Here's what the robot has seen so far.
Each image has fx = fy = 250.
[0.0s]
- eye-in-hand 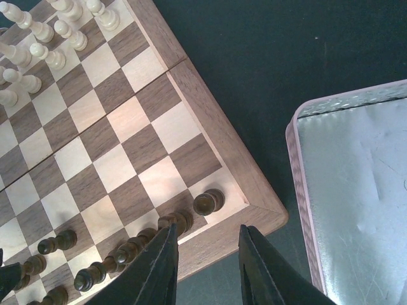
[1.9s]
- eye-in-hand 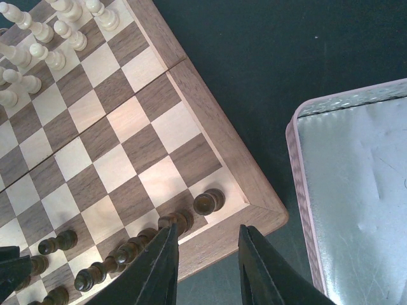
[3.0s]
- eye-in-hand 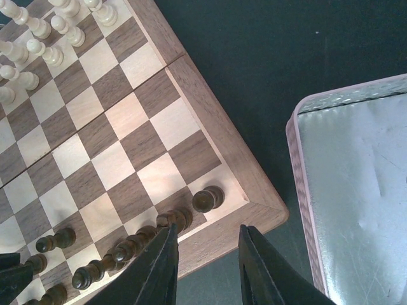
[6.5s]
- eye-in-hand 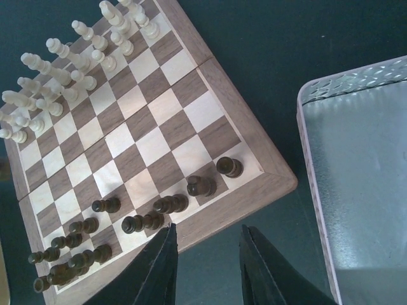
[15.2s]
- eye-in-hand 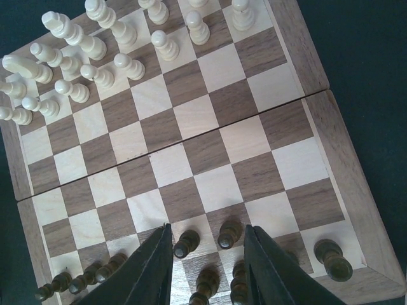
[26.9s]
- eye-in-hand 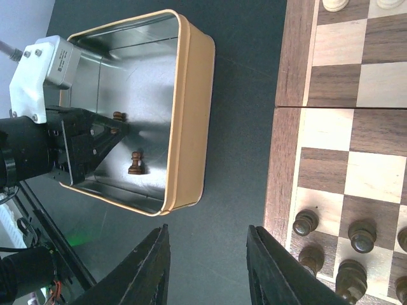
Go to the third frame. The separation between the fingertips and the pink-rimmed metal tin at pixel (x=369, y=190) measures 140 millimetres.
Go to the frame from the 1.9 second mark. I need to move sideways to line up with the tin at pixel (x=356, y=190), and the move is 108 millimetres right.
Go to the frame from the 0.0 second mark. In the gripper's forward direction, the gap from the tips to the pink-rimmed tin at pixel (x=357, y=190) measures 79 millimetres.
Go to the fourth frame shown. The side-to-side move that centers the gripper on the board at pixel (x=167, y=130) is 39 millimetres left.
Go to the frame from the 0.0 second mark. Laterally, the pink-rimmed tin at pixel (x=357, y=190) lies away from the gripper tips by 108 millimetres right.
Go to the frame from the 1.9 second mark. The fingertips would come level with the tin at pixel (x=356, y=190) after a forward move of 78 millimetres.
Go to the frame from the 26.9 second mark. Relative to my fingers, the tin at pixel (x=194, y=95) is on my left.
